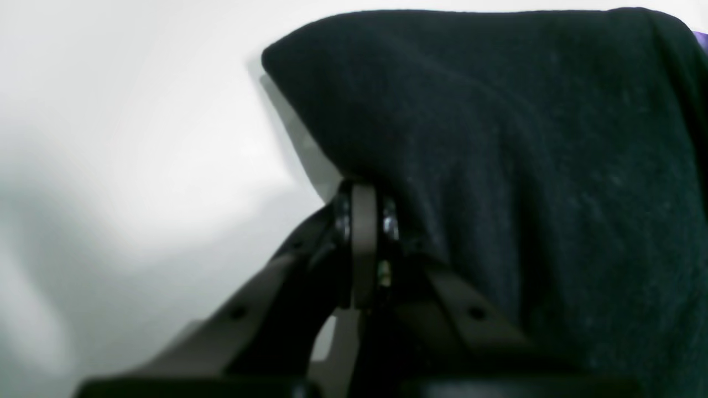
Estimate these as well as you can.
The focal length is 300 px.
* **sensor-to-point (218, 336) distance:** 56 mm
